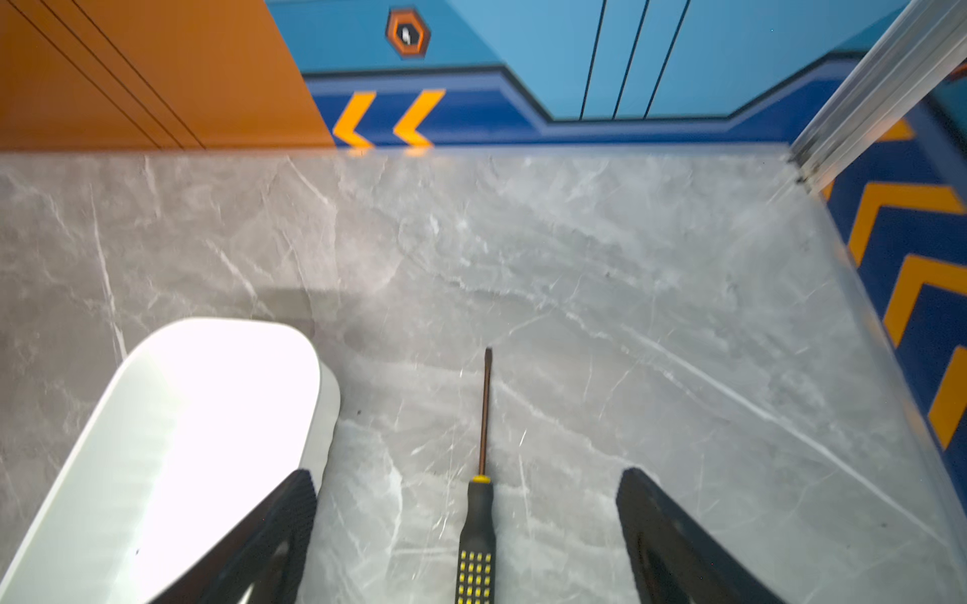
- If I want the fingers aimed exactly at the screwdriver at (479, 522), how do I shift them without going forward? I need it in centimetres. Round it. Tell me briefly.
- Just 0 cm right and 15 cm down.
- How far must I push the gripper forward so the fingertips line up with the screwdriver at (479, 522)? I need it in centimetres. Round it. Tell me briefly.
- Looks like 8 cm.
